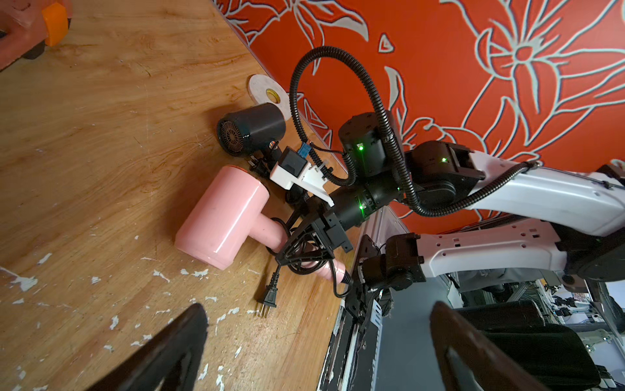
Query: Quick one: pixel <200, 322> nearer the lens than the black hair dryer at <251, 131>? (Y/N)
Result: Y
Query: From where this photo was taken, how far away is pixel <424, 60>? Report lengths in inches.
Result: 20.7 in
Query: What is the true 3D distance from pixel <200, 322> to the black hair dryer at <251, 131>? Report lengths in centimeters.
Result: 31.5 cm
